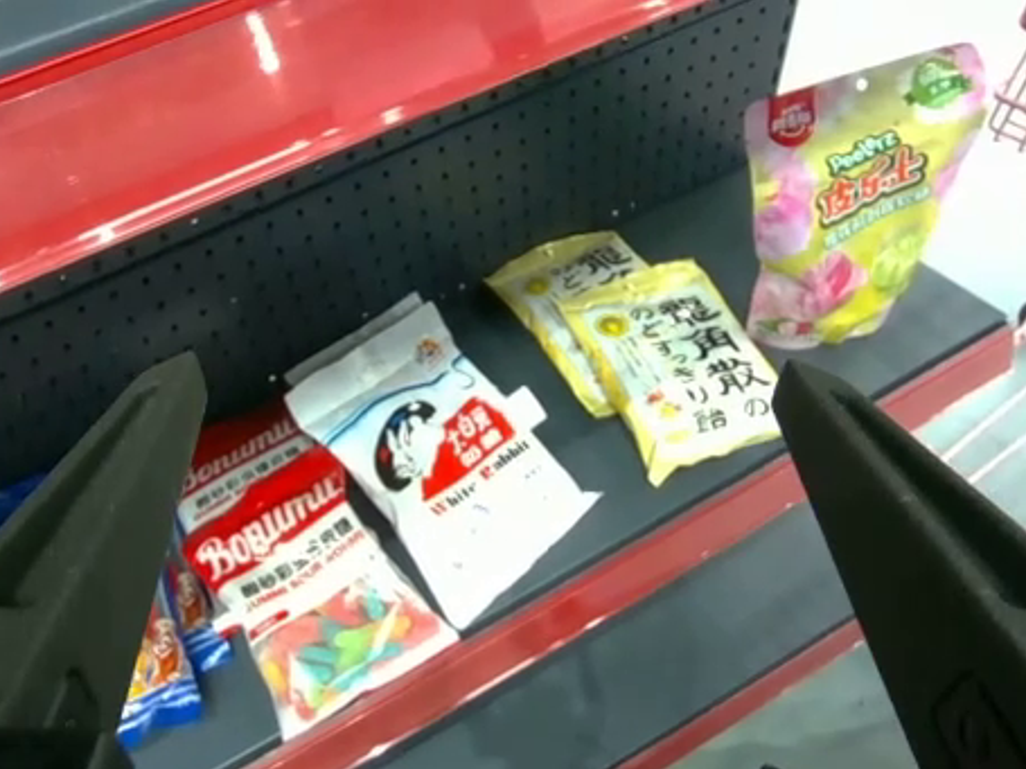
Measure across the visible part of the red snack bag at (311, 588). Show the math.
True span ≈ 16.5 cm
Edges: (251, 487), (372, 688)
Span in pixels = √((372 − 251)² + (688 − 487)²) = 235 px
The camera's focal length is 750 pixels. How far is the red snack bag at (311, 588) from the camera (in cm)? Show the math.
Distance = focal length × true span ÷ span in pixels = 750 × 16.5 ÷ 235 = 52.7 cm
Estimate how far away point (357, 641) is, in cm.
49.4
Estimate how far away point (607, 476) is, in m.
0.554
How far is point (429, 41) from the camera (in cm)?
18.7
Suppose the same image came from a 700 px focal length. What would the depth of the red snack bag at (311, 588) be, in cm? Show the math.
Distance = focal length × true span ÷ span in pixels = 700 × 16.5 ÷ 235 = 49.1 cm
